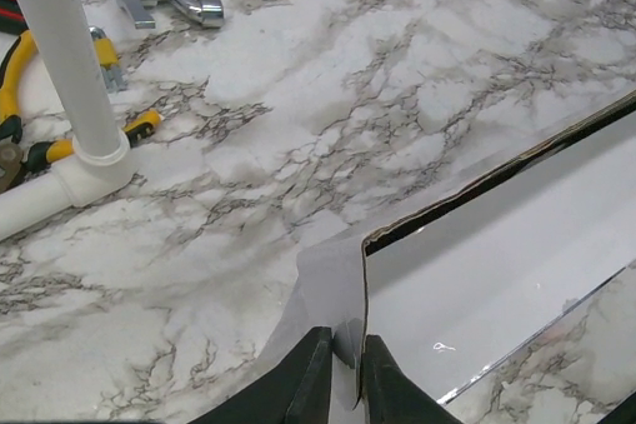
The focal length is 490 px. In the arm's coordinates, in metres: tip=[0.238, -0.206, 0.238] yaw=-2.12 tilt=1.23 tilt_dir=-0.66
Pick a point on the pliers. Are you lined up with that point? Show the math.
Pliers: pixel (4, 156)
Where the gripper would land if lowered straight down: (340, 348)
Offset right in the image ≈ -0.190 m
Offset up in the image ≈ 0.165 m
Image right, in the arm's axes = (cos(yaw), sin(yaw)) = (cos(-2.12), sin(-2.12)) = (-0.522, -0.853)
Image up, in the arm's axes = (-sin(yaw), cos(yaw)) = (0.853, -0.522)
Move = offset right × image right + offset up × image up = -0.190 × (-0.522, -0.853) + 0.165 × (0.853, -0.522) = (0.240, 0.076) m
New position = tip + move = (0.238, -0.206) + (0.240, 0.076) = (0.478, -0.130) m
Distance to move = √(0.240² + 0.076²) = 0.252 m
Lined up (within 0.02 m)? 0.252 ≥ 0.02, so no
